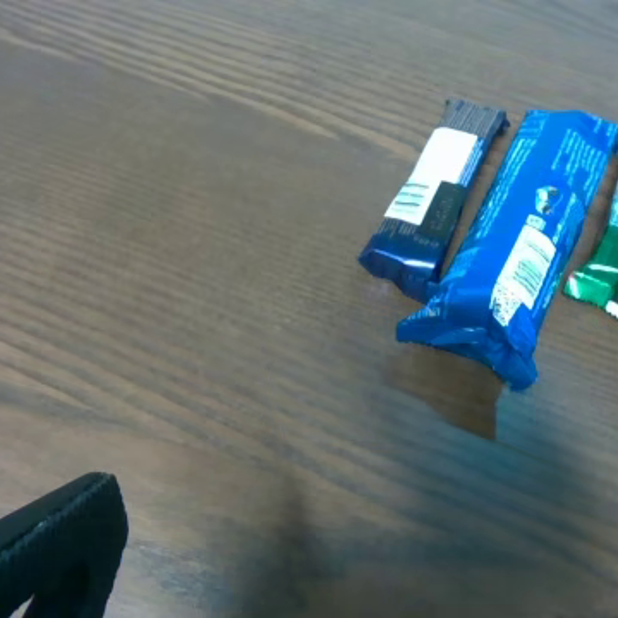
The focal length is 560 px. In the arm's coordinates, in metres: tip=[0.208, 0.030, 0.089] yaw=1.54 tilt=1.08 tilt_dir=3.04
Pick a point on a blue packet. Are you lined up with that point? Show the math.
Blue packet: pixel (479, 318)
Where the gripper would land if it went straight down: (325, 599)
Error right in the image ≈ 0.048 m
Error up in the image ≈ 0.091 m
Image right, in the arm's axes = (cos(yaw), sin(yaw)) = (cos(1.54), sin(1.54)) = (0.031, 1.000)
Image up, in the arm's axes = (-sin(yaw), cos(yaw)) = (-1.000, 0.031)
Move = error right × image right + error up × image up = 0.048 × (0.031, 1.000) + 0.091 × (-1.000, 0.031) = (-0.090, 0.051) m
Goal = tip + move = (0.208, 0.030) + (-0.090, 0.051) = (0.118, 0.081) m
Distance to move = √((-0.090)² + 0.051²) = 0.103 m
Lined up (within 0.02 m)? 0.103 ≥ 0.02, so no
